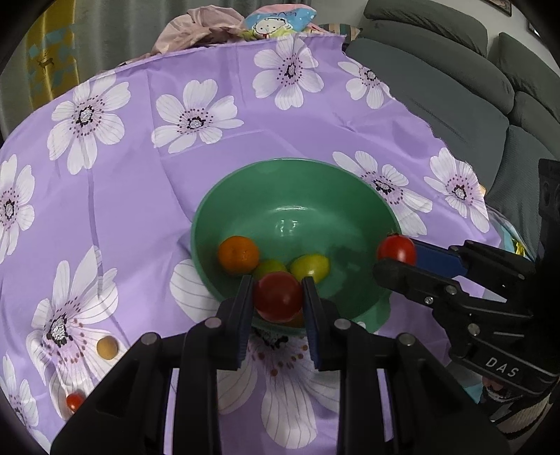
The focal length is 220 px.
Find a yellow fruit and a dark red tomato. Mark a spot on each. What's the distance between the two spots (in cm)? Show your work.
Yellow fruit: pixel (315, 266), depth ≈ 21.5 cm
Dark red tomato: pixel (277, 294), depth ≈ 10.3 cm
Difference in the image plane ≈ 3.8 cm
Depth difference = 21.5 - 10.3 = 11.2 cm
Total distance = √(difference in the image plane² + depth difference²) = √(3.8² + 11.2²) = 11.8 cm
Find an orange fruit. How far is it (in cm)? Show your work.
Location: (238, 251)
Edges: (217, 258), (259, 252)
Size in pixels = √((259 - 217)² + (258 - 252)²) = 42 px
Real size ≈ 4.3 cm
Depth = focal length · real size / size in pixels = 220 · 4.3 / 42 = 22.5 cm
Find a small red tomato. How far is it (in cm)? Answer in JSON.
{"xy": [397, 247], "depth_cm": 11.2}
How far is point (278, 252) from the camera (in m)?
0.255
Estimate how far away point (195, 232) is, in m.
0.181
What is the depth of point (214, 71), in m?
0.421
